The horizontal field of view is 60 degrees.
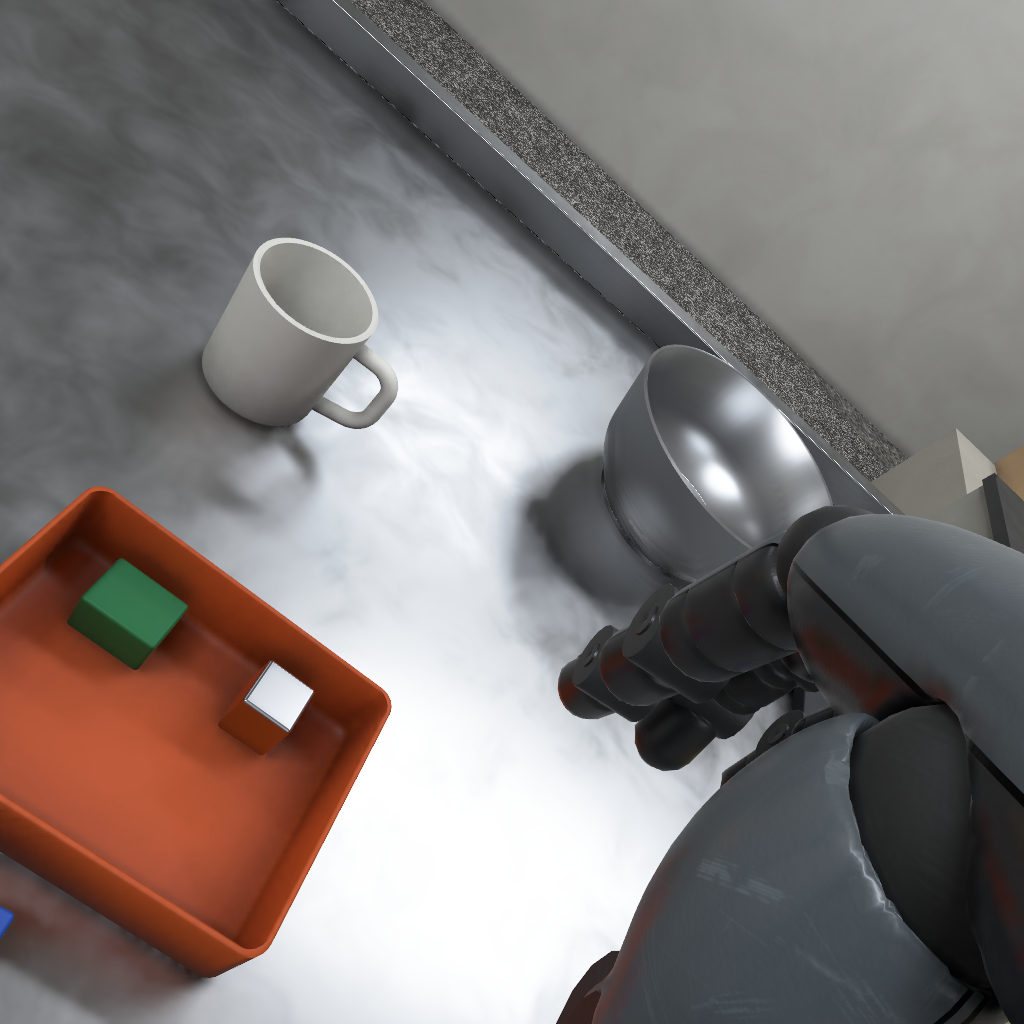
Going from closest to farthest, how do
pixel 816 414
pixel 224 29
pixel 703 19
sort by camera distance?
pixel 224 29
pixel 703 19
pixel 816 414

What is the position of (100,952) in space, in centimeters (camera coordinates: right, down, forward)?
(-16.8, 18.0, 35.9)

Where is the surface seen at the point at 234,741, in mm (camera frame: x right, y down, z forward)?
(-138, 114, 436)

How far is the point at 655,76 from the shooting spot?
3.217 m

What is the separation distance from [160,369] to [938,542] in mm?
512

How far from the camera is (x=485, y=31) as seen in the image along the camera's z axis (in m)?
3.295

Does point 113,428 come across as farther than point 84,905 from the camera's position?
Yes

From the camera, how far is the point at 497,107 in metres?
3.184

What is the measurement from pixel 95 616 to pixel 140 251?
282 mm

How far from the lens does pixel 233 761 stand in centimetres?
43.0

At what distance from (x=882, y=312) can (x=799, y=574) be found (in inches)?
147.42

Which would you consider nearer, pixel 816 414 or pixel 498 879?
pixel 498 879

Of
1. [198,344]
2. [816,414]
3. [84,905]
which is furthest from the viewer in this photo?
[816,414]

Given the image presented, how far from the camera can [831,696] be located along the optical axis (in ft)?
0.355

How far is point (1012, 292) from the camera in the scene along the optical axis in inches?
129.94

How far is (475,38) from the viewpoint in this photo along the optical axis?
3.320 m

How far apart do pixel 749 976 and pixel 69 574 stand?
42.4cm

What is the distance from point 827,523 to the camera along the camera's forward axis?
131 millimetres

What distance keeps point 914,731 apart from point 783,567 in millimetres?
55

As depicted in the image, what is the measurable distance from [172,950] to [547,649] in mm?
306

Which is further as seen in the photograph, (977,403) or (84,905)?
(977,403)

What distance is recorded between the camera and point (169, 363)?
0.540 m

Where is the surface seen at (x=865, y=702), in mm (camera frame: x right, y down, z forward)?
(38, 21, 95)
